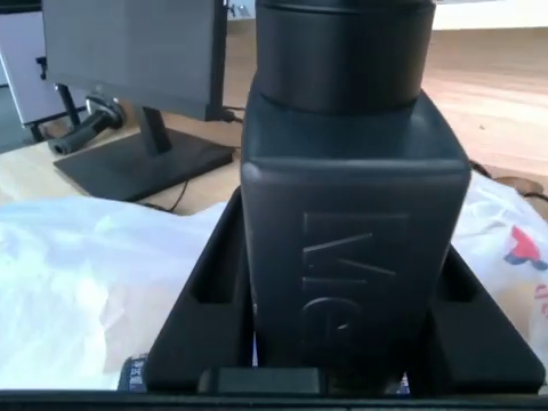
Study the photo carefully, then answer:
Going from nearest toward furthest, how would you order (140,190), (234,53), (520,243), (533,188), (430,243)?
(430,243)
(520,243)
(533,188)
(140,190)
(234,53)

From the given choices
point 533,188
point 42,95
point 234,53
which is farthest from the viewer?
point 42,95

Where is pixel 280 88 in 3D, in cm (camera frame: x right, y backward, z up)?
(0.1, -6.5, 2.0)

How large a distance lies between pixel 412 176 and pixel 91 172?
0.538 meters

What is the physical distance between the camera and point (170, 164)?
509 millimetres

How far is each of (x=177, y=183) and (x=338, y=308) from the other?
1.407 ft

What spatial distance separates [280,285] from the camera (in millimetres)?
68

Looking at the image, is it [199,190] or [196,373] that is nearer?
[196,373]

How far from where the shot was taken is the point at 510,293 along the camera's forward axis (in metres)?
0.211

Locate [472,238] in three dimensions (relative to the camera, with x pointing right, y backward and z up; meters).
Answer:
(0.125, -0.229, -0.021)

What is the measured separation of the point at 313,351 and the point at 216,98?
0.921ft

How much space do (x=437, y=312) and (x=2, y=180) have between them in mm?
640

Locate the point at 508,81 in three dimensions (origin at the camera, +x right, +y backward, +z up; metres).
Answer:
(0.241, -0.369, 0.127)

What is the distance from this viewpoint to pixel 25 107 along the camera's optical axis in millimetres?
941

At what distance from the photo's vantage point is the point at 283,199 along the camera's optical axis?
0.057 meters

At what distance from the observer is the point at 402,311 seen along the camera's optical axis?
70 millimetres

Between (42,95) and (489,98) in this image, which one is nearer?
(489,98)

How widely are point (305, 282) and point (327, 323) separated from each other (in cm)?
1.3

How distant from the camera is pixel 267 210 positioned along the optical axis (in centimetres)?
5.8

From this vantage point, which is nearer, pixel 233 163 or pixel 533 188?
pixel 533 188

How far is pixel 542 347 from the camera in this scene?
18.1 cm

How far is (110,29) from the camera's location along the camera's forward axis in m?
0.447

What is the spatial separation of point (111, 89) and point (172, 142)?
0.132 meters
